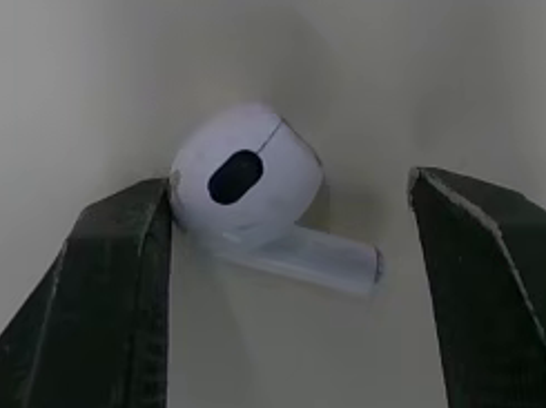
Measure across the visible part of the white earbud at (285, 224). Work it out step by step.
Real size ≈ 2.7 cm
Edges: (193, 133), (353, 292)
Apparent size = sqrt((353 - 193)^2 + (292 - 133)^2) = 226 px
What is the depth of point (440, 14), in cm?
9.7
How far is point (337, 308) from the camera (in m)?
0.104
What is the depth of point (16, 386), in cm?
6.6
